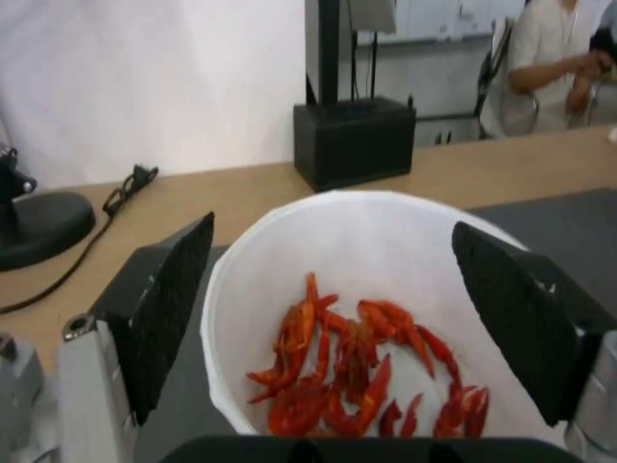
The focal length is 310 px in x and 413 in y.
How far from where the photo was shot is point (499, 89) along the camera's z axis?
197.2 cm

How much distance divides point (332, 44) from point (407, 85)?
2.546 meters

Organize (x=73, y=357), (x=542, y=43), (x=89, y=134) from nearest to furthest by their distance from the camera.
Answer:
(x=73, y=357), (x=89, y=134), (x=542, y=43)

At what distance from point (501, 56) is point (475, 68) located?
1283mm

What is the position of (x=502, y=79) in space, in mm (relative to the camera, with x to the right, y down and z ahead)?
(1218, -722, 1940)

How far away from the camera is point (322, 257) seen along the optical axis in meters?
0.311

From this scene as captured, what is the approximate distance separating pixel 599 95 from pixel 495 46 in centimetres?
61.4

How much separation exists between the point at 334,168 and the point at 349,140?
0.044 meters

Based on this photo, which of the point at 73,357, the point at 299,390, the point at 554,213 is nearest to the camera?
the point at 73,357

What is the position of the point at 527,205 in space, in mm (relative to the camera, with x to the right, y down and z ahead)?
(359, -34, 508)

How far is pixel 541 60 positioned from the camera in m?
1.799

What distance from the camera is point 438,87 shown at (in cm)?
309.7

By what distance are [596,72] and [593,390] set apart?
199.5cm

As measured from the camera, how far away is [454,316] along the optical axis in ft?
0.881

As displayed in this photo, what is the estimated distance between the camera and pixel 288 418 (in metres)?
0.216

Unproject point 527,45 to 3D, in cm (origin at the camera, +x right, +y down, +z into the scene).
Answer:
(126.3, -80.7, 177.9)

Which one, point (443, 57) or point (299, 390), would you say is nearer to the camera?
point (299, 390)

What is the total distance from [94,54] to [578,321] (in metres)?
0.710

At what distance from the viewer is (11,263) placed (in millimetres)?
411

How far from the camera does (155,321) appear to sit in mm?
88

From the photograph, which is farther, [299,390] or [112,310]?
[299,390]

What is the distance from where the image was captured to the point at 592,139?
763mm

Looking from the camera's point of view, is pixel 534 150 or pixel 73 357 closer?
pixel 73 357
